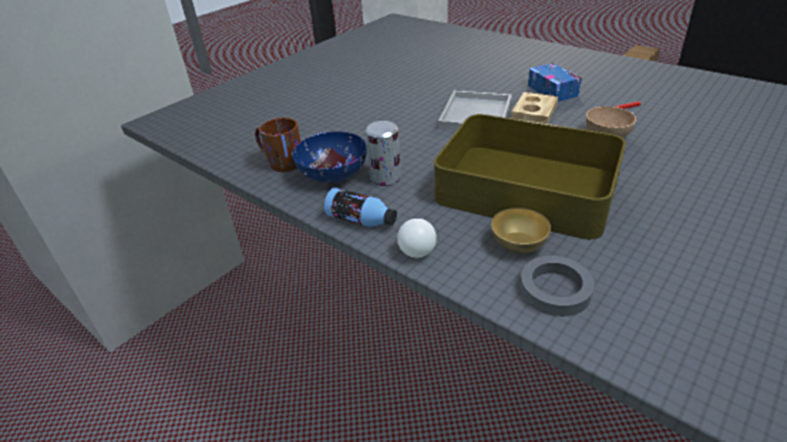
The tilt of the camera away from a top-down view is 52 deg.
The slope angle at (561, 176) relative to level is 0 deg.
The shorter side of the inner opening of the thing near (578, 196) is 23 cm.
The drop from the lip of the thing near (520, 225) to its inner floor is 4 cm.
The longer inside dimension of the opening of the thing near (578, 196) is 31 cm.
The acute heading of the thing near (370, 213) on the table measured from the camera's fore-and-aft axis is 60 deg.
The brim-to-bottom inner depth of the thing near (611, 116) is 4 cm.
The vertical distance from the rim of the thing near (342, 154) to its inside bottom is 6 cm.
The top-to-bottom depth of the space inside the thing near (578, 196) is 8 cm.
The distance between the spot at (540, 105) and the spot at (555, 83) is 9 cm.
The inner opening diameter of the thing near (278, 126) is 8 cm.
